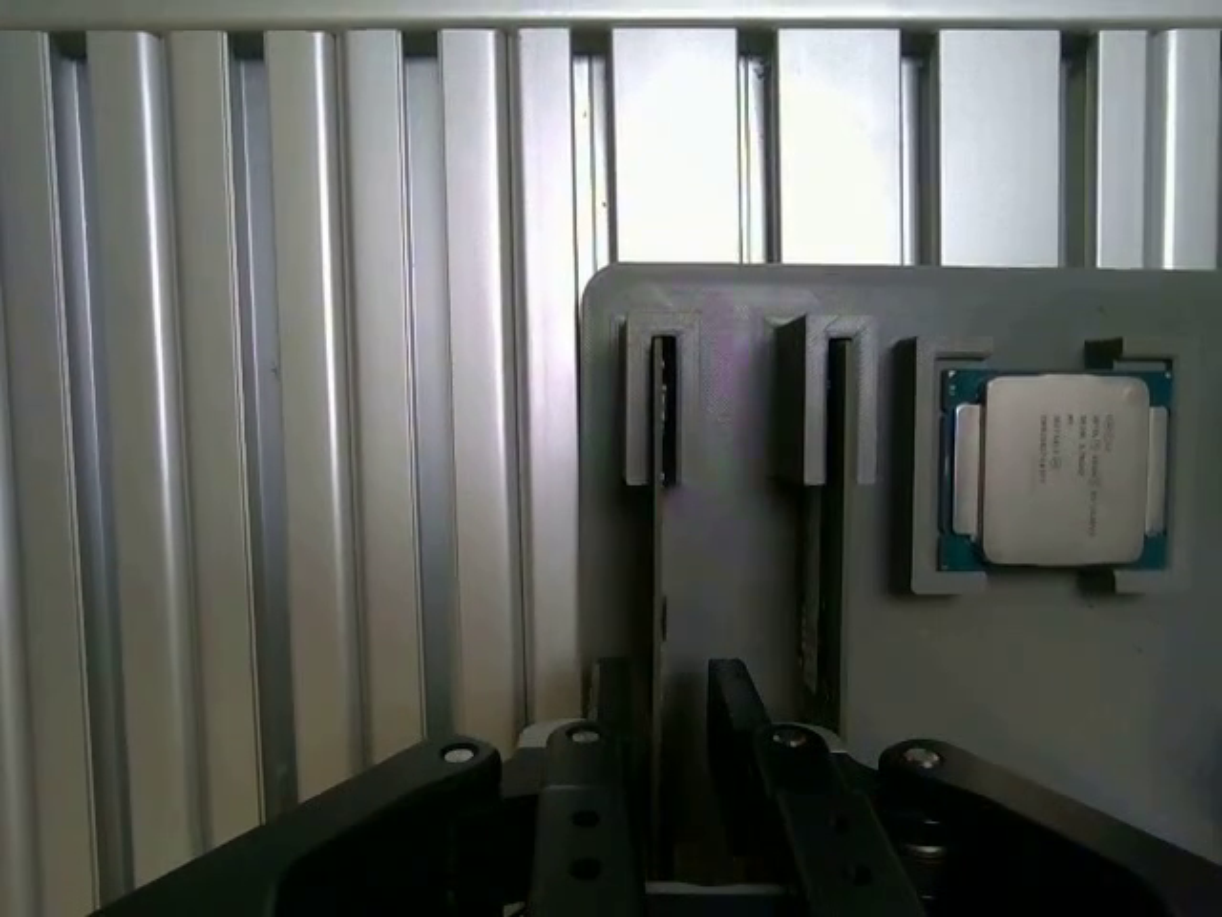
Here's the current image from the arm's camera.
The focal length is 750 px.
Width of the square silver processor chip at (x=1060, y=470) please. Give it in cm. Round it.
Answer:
About 4 cm across.
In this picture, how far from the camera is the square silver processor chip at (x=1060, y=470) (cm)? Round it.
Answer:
16 cm from the camera.
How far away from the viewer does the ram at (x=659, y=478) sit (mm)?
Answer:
Close to 151 mm.
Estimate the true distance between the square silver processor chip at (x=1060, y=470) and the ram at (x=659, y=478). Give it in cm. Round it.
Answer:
Roughly 9 cm.
